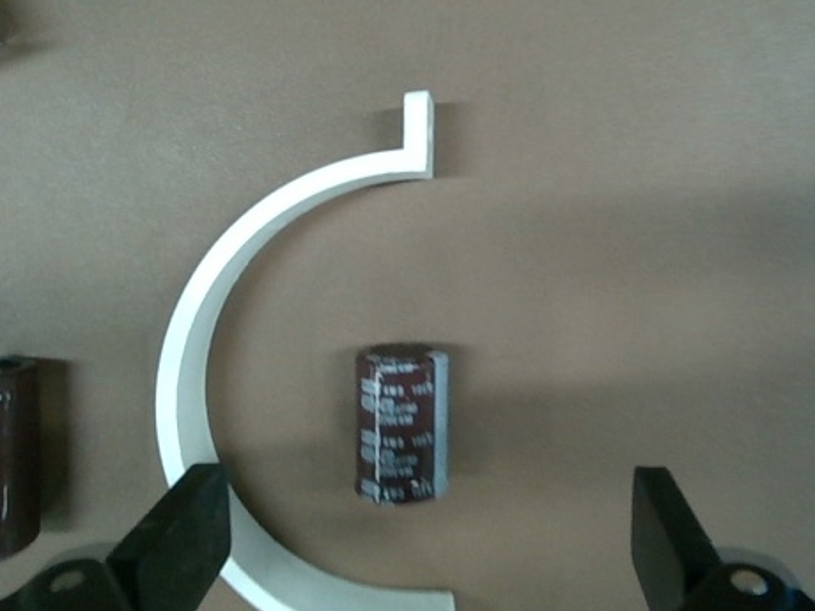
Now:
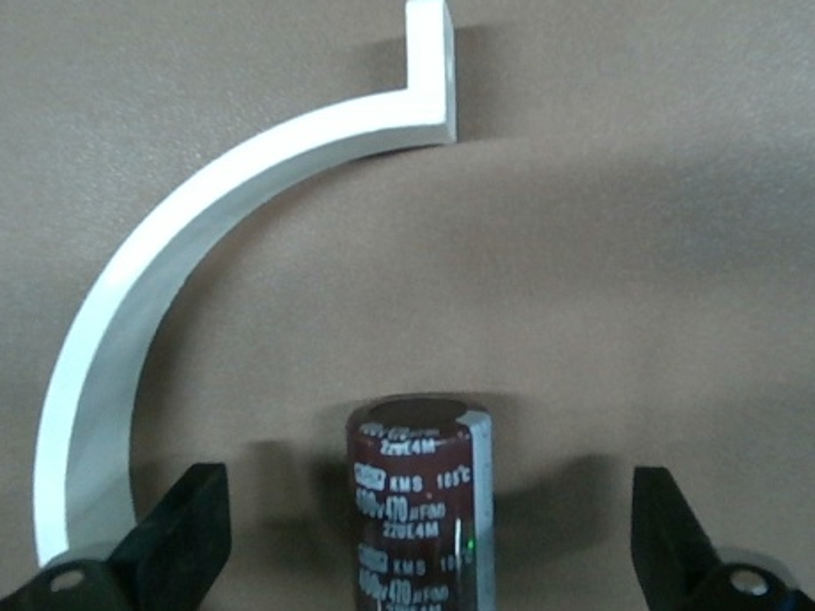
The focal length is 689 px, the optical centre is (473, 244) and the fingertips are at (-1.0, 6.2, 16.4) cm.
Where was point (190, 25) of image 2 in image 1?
[259, 93]
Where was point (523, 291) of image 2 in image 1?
[473, 277]
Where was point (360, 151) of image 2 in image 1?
[369, 182]
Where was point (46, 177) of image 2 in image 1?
[158, 189]
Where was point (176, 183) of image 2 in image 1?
[246, 199]
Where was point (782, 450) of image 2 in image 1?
[641, 389]
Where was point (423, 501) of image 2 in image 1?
[404, 402]
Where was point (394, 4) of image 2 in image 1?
[396, 86]
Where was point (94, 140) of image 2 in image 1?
[191, 166]
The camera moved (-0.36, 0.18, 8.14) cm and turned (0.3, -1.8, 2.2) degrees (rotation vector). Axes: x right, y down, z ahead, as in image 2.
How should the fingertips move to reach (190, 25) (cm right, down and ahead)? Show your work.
Same point in image 1: (259, 93)
Lens distortion: small
With the camera's turn undone = (259, 93) rotated by (-0.3, 1.8, -2.2) degrees = (277, 106)
Disparity in x = 277 − 190 = 87 px
Pixels from centre = 277 − 473 = -196 px
Depth = (focal length × move right − pixels from centre × move ahead) ÷ disparity = (689 × (-0.36) − (-196) × 8.14) ÷ 87 = (-248.04 − (-1595.44)) ÷ 87 = 1347.4 ÷ 87 = 15.5 cm
Right of the camera = (x − centre x) × depth ÷ focal length = (190 − 473) × 15.5 ÷ 689 = -6.4 cm
Down from the camera = (y − centre y) × depth ÷ focal length = (25 − 244) × 15.5 ÷ 689 = -4.9 cm
From the fingertips = (right, down, depth) − fingertips = (-6.4, -4.9, 15.5) − (-1.0, 6.2, 16.4) = (-5.4, -11.1, -0.9) cm
Between the fingers? no
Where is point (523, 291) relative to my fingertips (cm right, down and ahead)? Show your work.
Same point in image 1: (473, 277)
Lens distortion: small
With the camera's turn undone = (473, 277) rotated by (-0.3, 1.8, -2.2) degrees = (496, 280)
Disparity in x = 496 − 523 = -27 px
Pixels from centre = 496 − 473 = 23 px
Depth = (focal length × move right − pixels from centre × move ahead) ÷ disparity = (689 × (-0.36) − 23 × 8.14) ÷ (-27) = (-248.04 − 187.22) ÷ (-27) = -435.26 ÷ (-27) = 16.1 cm
Right of the camera = (x − centre x) × depth ÷ focal length = (523 − 473) × 16.1 ÷ 689 = 1.2 cm
Down from the camera = (y − centre y) × depth ÷ focal length = (291 − 244) × 16.1 ÷ 689 = 1.1 cm
From the fingertips = (right, down, depth) − fingertips = (1.2, 1.1, 16.1) − (-1.0, 6.2, 16.4) = (2.2, -5.1, -0.3) cm
Between the fingers? no
